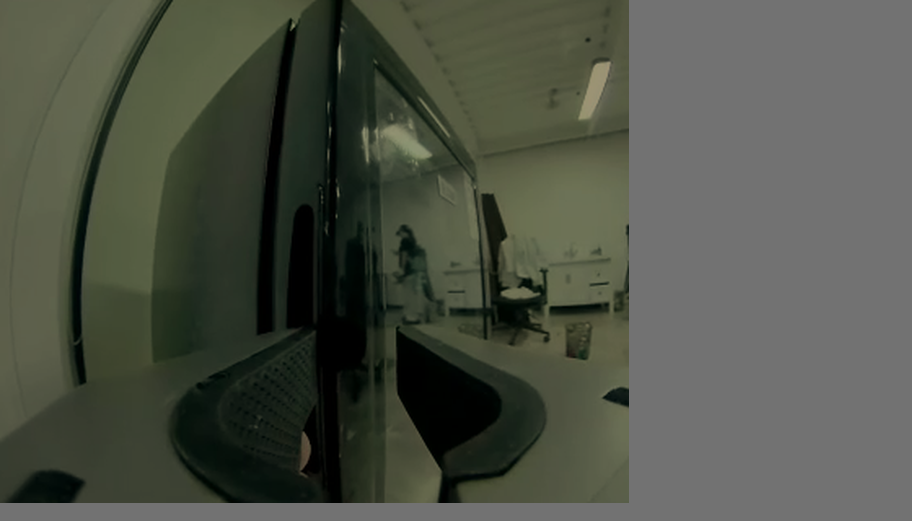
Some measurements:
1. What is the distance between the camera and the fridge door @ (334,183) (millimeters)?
104
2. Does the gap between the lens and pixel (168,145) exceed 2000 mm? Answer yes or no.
no
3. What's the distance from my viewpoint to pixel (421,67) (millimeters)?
1919
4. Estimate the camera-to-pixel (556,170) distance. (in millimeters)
2555
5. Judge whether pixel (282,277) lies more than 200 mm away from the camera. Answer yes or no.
no
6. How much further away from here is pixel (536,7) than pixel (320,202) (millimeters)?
856
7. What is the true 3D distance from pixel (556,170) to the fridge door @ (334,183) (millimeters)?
4549
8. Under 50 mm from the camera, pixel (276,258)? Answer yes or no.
no
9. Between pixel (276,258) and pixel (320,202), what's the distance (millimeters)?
36
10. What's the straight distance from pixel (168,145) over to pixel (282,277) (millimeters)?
781
